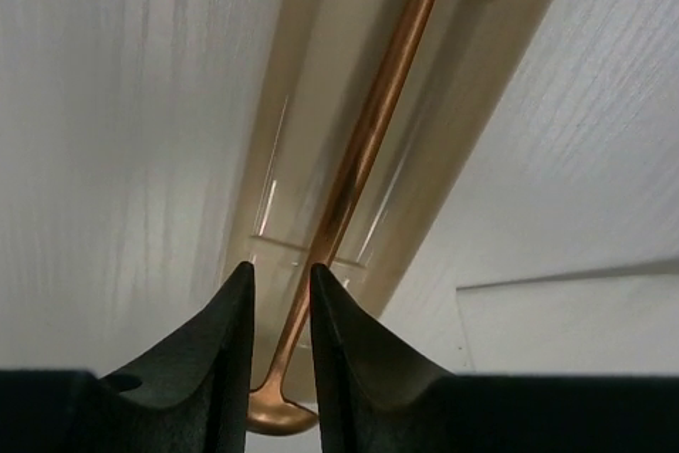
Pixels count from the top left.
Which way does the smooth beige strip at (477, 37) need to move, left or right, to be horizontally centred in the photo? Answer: left
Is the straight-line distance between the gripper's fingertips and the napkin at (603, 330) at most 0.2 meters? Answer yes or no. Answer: yes
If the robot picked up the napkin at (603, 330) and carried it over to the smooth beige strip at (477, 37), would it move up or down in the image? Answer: up
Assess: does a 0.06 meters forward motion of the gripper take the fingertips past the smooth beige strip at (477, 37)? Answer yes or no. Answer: yes
